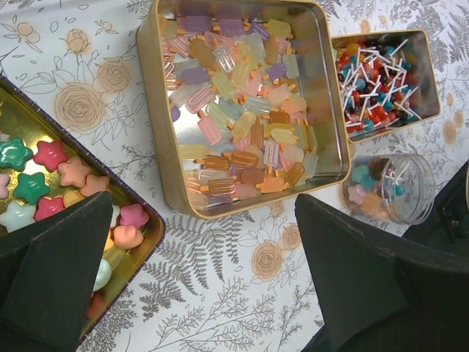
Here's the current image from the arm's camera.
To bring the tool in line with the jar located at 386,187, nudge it right.
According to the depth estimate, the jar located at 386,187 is 35.1 centimeters from the camera.
